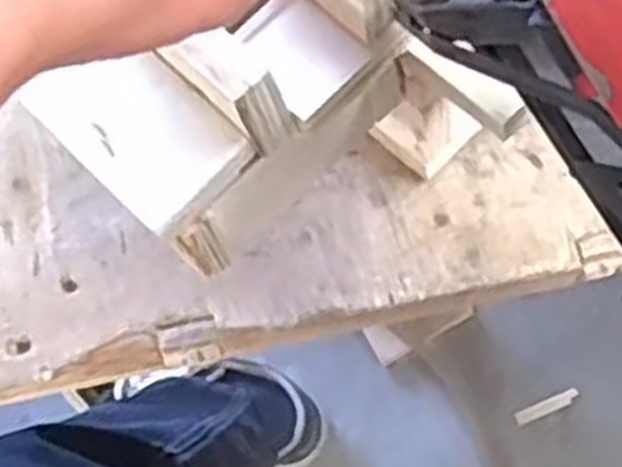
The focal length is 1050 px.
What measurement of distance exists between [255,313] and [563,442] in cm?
68.3

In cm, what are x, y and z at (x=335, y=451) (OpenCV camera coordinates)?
(2.5, 21.5, 103.4)

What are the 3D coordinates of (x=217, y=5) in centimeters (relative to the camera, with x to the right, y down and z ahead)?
(-2.1, -5.1, 23.6)

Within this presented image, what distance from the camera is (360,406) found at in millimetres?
1052

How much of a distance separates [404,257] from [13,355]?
164 mm

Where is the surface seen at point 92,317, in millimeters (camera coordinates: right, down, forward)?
(-89, 34, 437)

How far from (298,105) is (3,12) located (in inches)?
6.32

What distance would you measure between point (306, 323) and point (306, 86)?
123 millimetres

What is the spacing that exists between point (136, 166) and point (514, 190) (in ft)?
0.583

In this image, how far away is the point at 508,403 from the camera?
1046mm

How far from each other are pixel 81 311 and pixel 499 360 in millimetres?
685

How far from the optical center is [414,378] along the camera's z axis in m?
1.071

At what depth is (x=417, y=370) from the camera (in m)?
1.074

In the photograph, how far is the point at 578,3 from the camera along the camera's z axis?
21.8cm

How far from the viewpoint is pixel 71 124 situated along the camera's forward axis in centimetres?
34.7

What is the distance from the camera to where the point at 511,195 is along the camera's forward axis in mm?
444

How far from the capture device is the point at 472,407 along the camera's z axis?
104.9 centimetres

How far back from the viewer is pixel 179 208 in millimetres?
332
